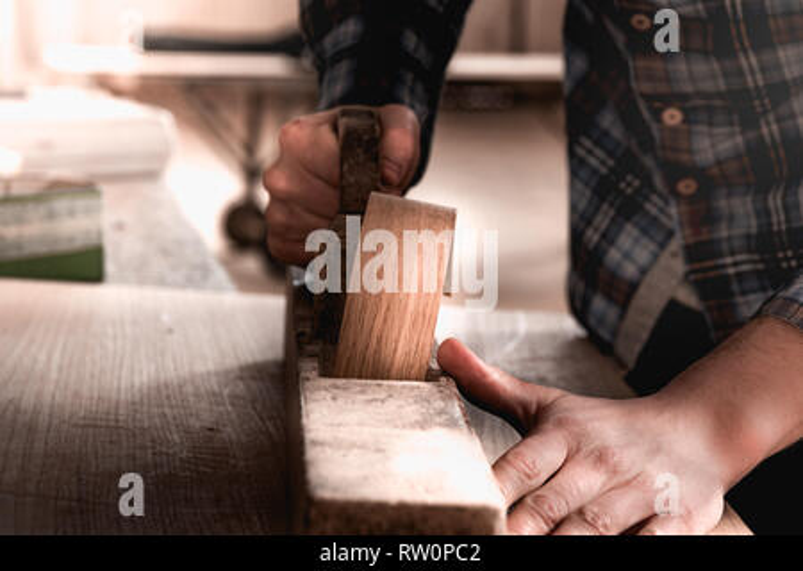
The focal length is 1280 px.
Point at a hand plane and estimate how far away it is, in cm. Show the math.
Pixel: (379, 375)
Opposite edges: (357, 107), (393, 532)
Span in the image = √((393 − 357)² + (532 − 107)²) = 427 px
Real span ≈ 15.0 cm
Depth = focal length × real span / span in the image = 1280 × 15.0 / 427 = 45.0 cm
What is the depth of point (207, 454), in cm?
50.5
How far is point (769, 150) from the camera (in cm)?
65.6
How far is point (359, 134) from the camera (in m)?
0.53
